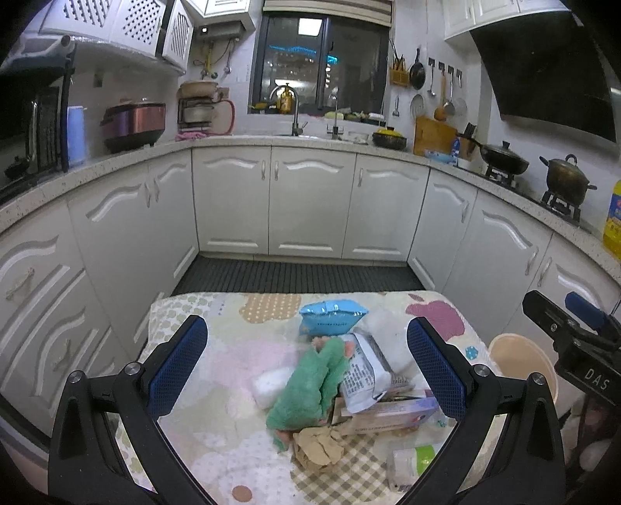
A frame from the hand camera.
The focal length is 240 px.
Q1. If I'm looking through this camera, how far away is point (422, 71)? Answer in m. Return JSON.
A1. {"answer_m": 1.155}

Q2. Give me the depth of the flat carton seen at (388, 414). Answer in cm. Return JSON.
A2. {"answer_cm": 20.1}

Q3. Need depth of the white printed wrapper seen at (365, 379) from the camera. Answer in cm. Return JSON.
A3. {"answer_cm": 21.1}

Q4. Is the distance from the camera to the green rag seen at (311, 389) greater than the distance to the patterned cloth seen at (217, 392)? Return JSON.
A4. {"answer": false}

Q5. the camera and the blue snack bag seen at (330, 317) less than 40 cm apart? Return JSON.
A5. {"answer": true}

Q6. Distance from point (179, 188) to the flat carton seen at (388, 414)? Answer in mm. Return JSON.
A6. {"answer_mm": 1264}

